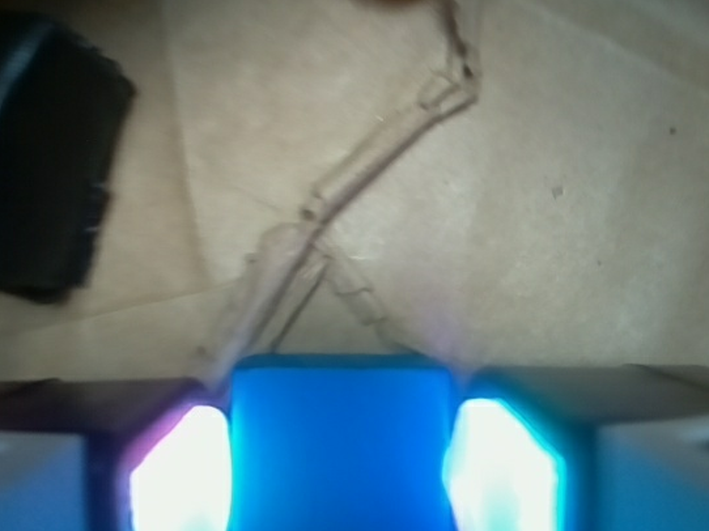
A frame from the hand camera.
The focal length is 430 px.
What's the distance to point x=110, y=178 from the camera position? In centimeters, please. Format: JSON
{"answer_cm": 7.7}
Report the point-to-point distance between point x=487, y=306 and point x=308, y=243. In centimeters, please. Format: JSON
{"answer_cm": 3.2}
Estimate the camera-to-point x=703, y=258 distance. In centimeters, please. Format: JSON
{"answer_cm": 7.2}
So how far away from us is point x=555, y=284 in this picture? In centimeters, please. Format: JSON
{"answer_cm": 7.3}
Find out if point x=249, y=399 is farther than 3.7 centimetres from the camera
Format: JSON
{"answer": true}
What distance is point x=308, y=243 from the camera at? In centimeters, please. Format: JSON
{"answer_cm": 7.4}
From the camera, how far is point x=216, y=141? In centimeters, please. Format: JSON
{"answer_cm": 7.7}
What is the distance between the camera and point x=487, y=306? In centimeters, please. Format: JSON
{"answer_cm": 7.3}
